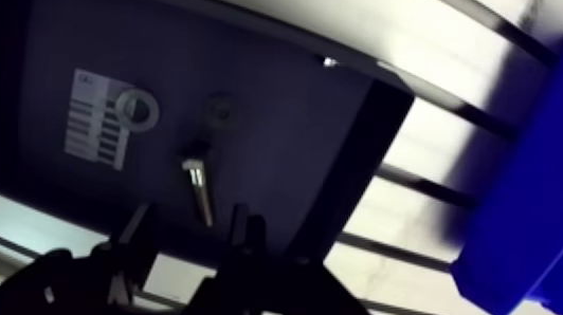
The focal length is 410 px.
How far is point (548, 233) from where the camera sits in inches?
6.37

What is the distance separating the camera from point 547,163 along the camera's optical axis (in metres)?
0.177

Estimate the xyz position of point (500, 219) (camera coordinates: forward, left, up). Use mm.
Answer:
(203, -123, -33)

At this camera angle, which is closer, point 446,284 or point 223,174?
point 223,174

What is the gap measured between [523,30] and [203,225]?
0.675 ft

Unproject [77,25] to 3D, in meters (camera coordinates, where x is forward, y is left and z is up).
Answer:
(0.171, 0.097, 0.065)

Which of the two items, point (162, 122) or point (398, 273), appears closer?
point (162, 122)

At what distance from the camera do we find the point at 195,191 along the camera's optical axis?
0.657ft

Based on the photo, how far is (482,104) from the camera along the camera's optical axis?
19.8 centimetres

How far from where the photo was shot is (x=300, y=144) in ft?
0.664

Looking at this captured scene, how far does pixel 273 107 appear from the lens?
19.4 cm

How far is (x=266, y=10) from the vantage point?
17.7 cm

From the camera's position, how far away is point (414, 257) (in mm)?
255

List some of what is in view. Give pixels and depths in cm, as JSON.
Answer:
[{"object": "blue bin", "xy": [551, 181], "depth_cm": 17.0}]

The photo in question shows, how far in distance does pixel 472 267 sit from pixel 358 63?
138mm

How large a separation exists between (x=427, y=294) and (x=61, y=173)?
253 mm

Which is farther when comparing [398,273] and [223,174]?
[398,273]

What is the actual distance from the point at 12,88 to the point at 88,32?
0.184 feet
